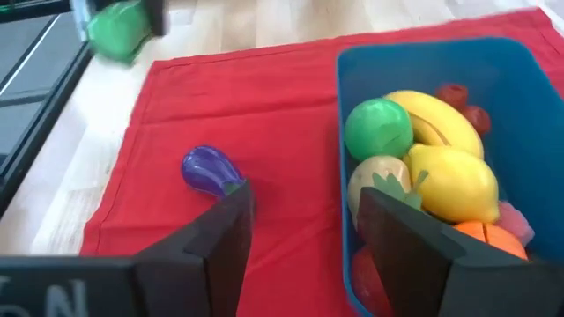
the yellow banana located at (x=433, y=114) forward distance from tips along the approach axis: 11 centimetres.
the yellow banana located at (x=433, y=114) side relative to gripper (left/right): Right.
